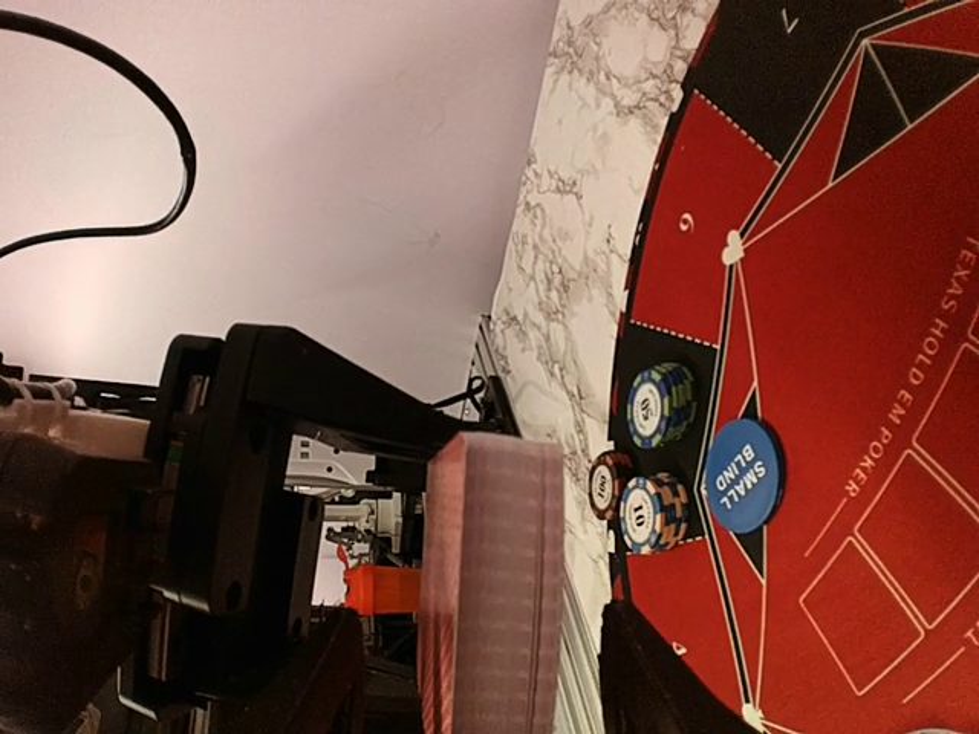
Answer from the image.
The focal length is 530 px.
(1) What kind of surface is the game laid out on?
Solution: A red and black poker mat
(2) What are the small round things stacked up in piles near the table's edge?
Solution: Poker chips
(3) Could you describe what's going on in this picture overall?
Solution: A camera mounted on robotic equipment looks sideways across a red and black Texas Hold'em layout with stacks of chips and a blue marker on it. Dark gripper parts and a translucent pinkish block fill the lower part of the view. Behind them are a pale wall, a black cable and some cluttered equipment.
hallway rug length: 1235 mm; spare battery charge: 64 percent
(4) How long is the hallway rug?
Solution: The hallway rug is 1235 mm long.
(5) Is the gap between the fingertips and the blue small-blind disc at [745, 476] smaller than 6.9 cm? Yes or no?
Solution: No.
